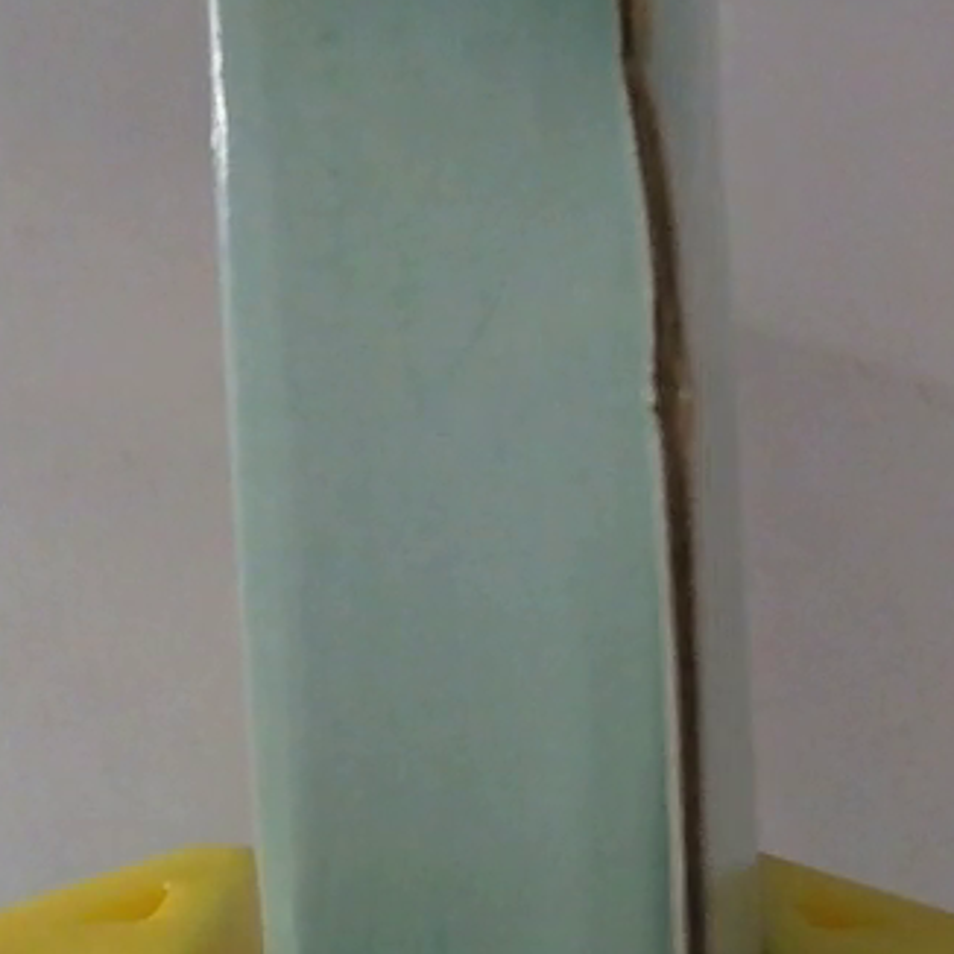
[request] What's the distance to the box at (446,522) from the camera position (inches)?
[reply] 2.7
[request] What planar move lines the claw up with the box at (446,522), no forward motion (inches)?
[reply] left: 0.1 and up: 1.6
